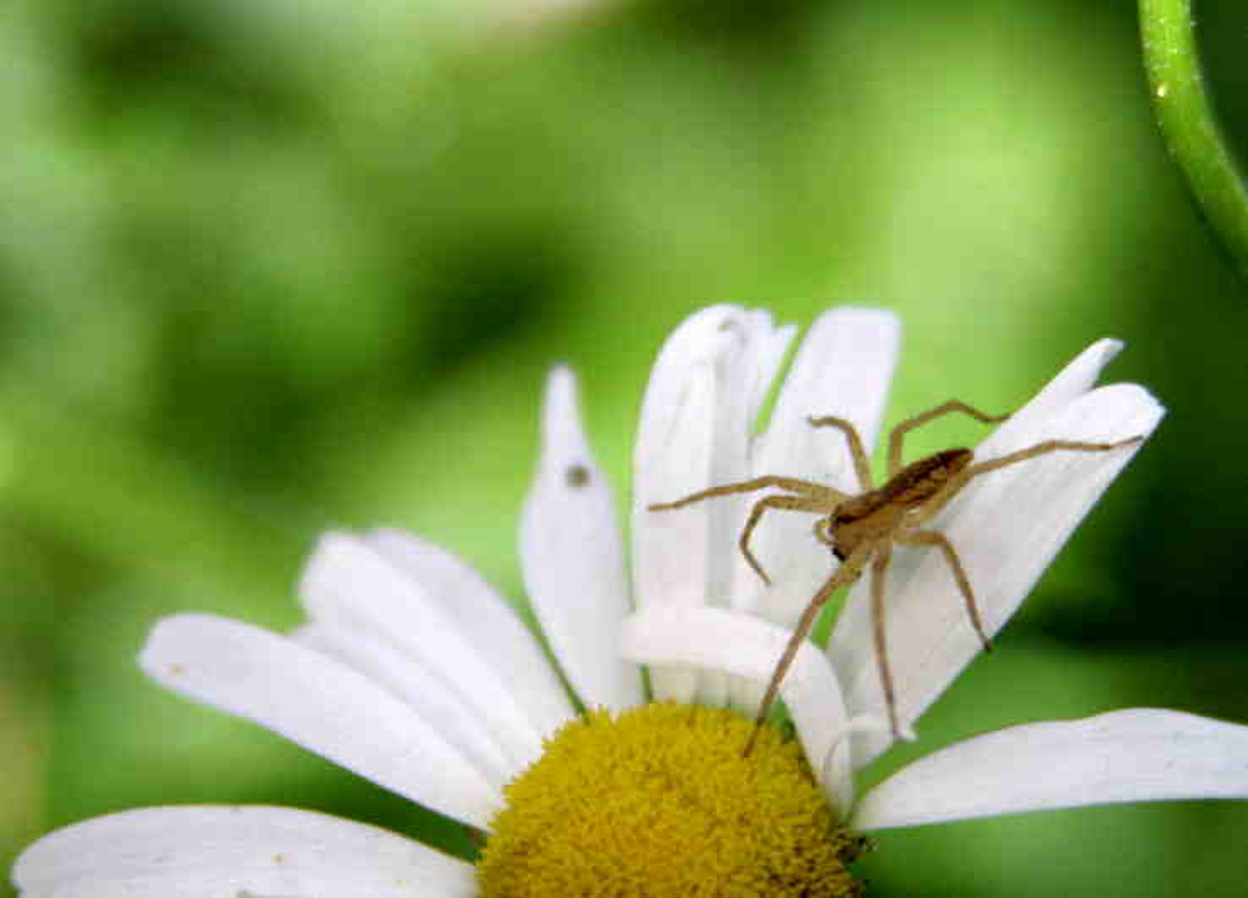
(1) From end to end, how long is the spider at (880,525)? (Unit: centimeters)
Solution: 2.0 cm
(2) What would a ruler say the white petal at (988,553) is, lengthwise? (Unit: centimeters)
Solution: 1.8 cm
